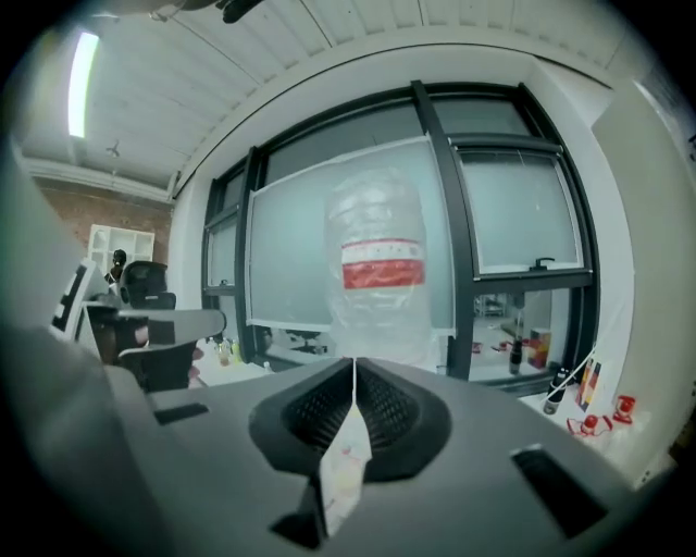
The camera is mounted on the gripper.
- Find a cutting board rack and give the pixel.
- The camera can't see the cutting board rack from here.
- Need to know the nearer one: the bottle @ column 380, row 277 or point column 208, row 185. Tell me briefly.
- Pretty sure it's the bottle @ column 380, row 277.
